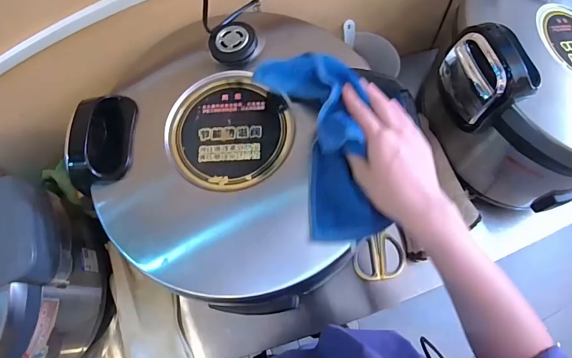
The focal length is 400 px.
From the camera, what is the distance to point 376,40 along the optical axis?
2.362ft

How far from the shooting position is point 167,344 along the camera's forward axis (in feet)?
2.247

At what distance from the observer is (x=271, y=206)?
733 millimetres

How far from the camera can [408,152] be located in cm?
39.1

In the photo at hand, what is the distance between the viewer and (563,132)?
0.541 metres

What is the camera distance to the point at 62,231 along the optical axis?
53.2cm

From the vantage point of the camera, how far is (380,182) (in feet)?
1.300

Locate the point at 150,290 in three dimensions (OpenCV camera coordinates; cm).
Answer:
(-25.7, 20.9, 70.3)

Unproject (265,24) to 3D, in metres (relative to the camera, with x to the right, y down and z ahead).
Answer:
(-0.029, -0.231, 0.563)

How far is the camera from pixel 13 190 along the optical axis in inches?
18.54

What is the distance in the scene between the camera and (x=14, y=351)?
1.466 feet
